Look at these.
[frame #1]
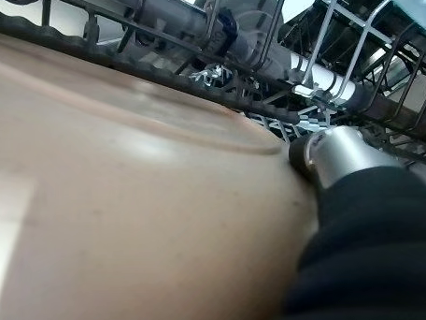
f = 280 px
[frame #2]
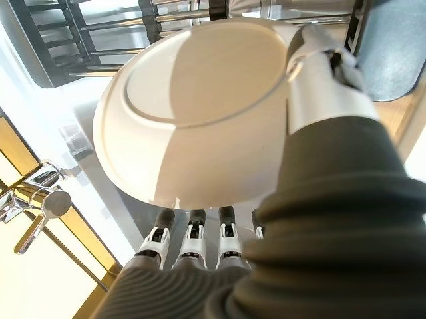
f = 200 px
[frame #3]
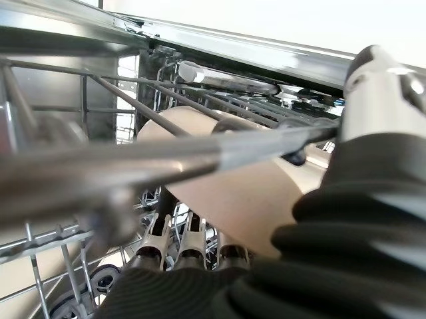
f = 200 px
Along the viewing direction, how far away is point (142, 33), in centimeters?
30.8
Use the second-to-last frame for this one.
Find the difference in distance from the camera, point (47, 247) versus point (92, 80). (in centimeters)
17.1
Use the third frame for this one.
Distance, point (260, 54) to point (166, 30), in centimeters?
15.4
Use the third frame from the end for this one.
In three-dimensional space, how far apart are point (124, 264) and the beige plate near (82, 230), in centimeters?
1.2
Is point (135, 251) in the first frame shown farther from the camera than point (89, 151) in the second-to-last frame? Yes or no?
no
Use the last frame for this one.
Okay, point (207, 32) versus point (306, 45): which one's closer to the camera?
point (306, 45)
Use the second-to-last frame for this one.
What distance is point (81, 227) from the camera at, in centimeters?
47.0
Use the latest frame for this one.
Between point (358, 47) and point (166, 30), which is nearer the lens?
point (358, 47)
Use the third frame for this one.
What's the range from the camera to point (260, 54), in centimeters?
19.1
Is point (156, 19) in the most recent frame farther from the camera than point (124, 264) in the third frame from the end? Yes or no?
yes
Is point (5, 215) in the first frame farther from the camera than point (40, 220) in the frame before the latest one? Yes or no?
no
